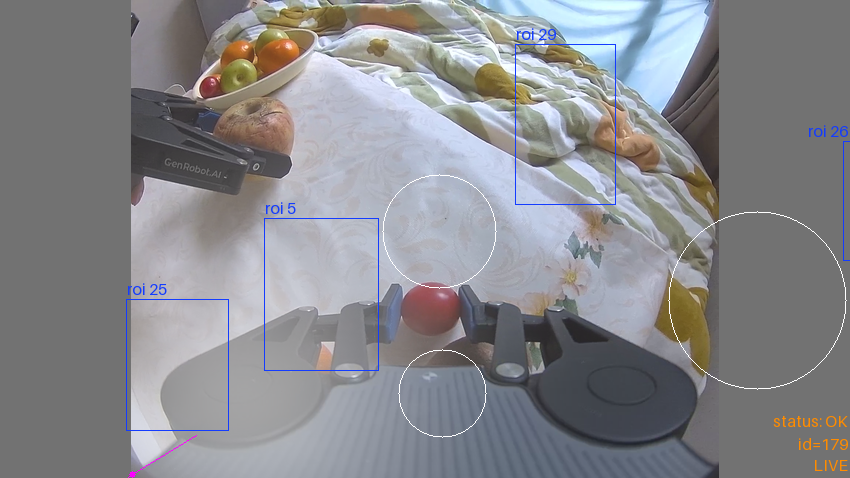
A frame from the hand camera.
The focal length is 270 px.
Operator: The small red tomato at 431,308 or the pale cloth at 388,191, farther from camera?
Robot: The pale cloth.
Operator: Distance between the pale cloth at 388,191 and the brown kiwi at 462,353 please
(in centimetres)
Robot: 13.0cm.
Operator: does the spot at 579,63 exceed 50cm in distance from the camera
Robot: Yes.
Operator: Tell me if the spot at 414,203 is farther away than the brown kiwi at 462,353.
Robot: Yes.
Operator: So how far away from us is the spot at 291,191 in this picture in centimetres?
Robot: 19.9cm.
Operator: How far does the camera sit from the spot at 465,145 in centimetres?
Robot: 24.2cm.
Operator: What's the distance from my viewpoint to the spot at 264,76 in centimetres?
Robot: 26.3cm.
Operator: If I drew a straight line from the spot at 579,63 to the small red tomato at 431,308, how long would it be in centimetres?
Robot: 99.6cm.
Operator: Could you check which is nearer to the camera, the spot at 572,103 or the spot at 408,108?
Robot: The spot at 408,108.
